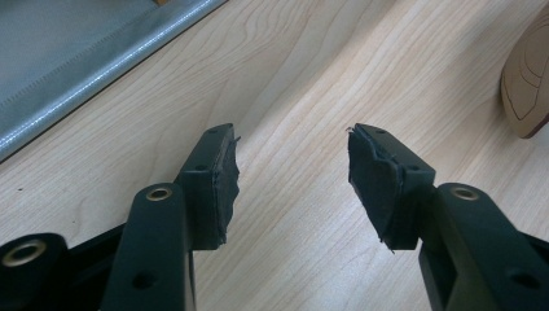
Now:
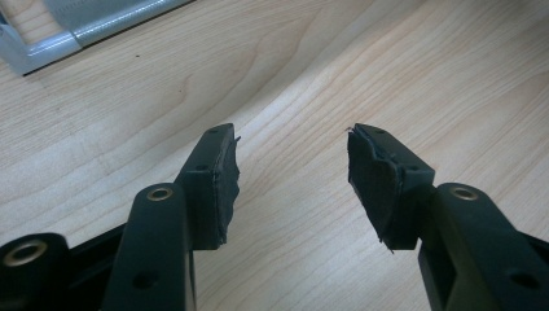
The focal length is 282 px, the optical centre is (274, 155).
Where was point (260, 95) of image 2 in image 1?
hidden
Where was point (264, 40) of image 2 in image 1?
[165, 136]
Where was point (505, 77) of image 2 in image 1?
[446, 115]
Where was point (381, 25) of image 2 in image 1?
[298, 85]
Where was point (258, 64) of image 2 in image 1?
[160, 167]
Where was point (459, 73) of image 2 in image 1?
[393, 122]
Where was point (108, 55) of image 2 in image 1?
out of view
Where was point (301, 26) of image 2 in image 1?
[205, 109]
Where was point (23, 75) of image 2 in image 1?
out of view
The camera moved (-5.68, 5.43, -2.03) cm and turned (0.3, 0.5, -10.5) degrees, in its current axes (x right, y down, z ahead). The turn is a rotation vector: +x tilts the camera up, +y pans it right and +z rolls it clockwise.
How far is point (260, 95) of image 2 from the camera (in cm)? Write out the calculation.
In image 1: hidden, so can't triangulate
Depth ≈ 17.5 cm
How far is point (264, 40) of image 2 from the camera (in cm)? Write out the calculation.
In image 1: (165, 136)
Lens distortion: small
With the camera's turn undone = (165, 136) rotated by (-0.3, -0.5, 10.5) degrees = (167, 118)
Parallax in x = 167 - 264 = -97 px
Pixels from centre = 167 - 274 = -107 px
Depth = (focal length * move right - pixels from centre * move ahead) / parallax = (282 * (-5.68) - (-107) * (-2.03)) / (-97) = (-1601.76 - 217.21) / (-97) = -1818.97 / (-97) = 18.8 cm
